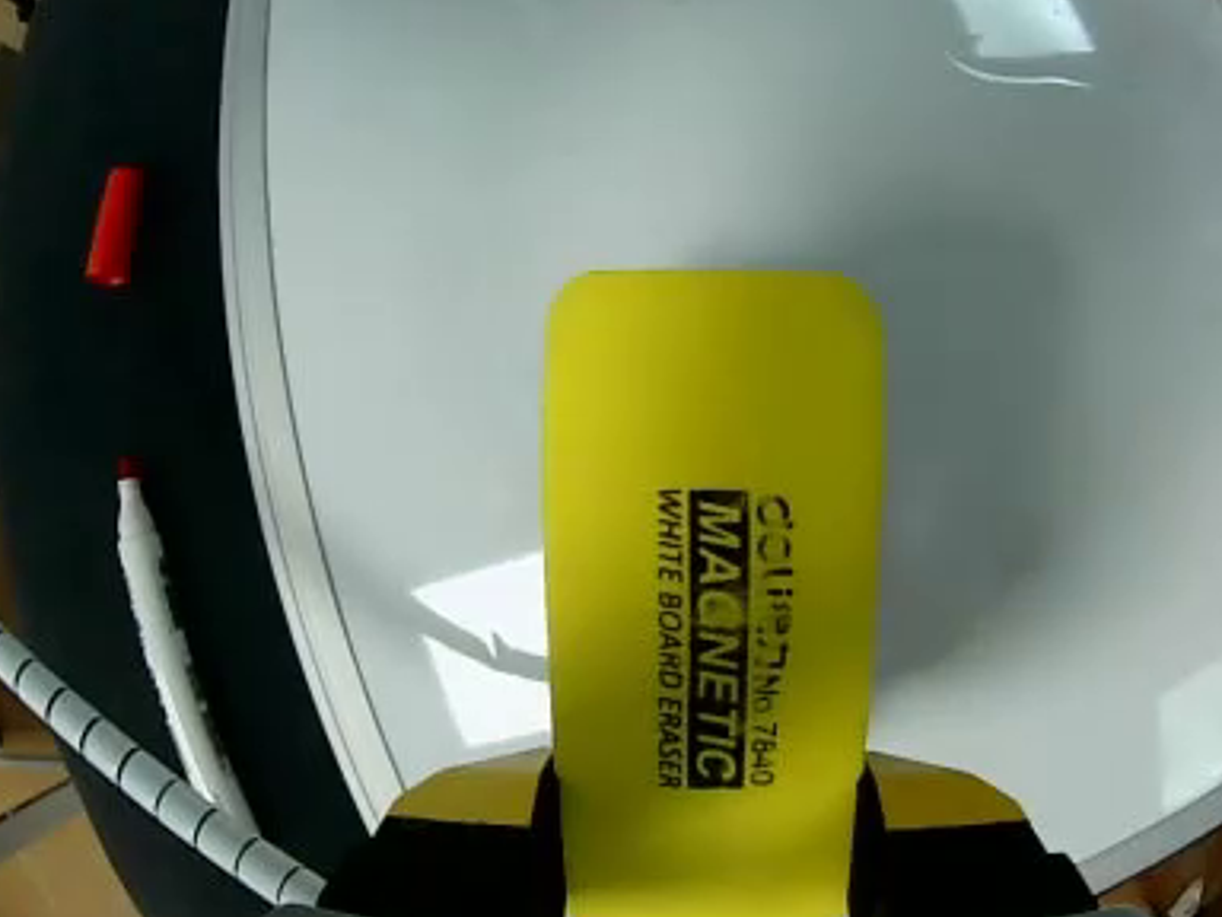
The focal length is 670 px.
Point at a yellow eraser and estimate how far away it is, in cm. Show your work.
Position in the image: (714, 393)
Endpoints: (548, 604), (873, 604)
Size in the image = 873 - 548 = 325 px
Physical size ≈ 4.3 cm
Depth = focal length · physical size / size in the image = 670 · 4.3 / 325 = 8.9 cm
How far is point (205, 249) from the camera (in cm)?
14.7
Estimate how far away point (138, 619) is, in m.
0.14
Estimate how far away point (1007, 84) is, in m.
0.14
